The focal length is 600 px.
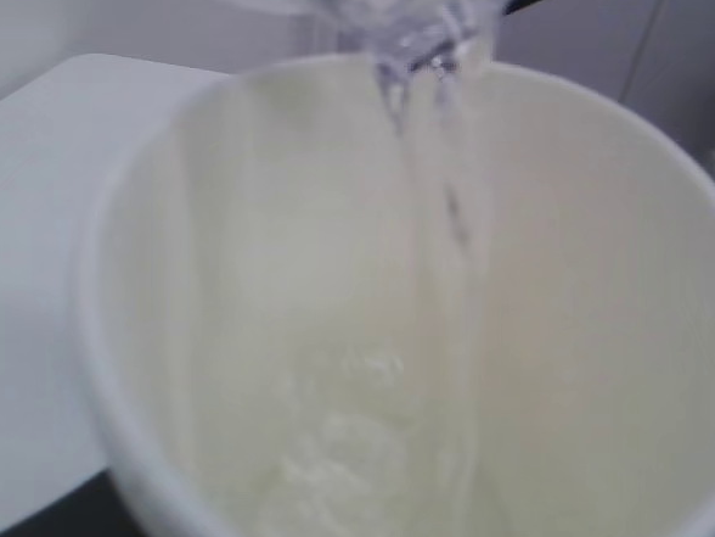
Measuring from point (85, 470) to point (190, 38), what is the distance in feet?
2.24

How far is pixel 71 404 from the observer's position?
313 millimetres

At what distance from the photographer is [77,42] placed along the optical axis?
2.098ft

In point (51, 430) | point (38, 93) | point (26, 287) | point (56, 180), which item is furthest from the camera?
point (38, 93)

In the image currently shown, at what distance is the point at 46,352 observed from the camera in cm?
33.6

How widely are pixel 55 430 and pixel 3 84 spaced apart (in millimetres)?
404

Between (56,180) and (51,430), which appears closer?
(51,430)

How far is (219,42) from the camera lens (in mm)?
889

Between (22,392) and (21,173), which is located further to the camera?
(21,173)

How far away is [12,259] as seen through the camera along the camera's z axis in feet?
1.28

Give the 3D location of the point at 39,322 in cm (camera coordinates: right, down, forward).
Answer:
(-18.4, 3.1, 35.2)

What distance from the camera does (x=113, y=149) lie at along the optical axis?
1.660 ft

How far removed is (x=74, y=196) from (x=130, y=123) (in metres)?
0.12

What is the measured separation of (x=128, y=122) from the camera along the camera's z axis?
54.1cm

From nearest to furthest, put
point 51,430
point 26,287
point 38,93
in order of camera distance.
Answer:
point 51,430 → point 26,287 → point 38,93

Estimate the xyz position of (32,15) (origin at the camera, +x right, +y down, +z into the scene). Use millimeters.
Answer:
(-309, -241, 573)

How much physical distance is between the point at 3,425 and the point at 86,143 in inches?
11.17

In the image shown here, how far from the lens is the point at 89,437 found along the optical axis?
0.30 metres

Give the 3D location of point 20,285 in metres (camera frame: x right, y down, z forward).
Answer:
(-0.207, 0.010, 0.373)

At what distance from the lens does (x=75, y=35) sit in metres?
0.64

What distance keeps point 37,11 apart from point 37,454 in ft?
1.53

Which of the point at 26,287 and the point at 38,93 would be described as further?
the point at 38,93

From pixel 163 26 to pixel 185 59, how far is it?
0.06 meters
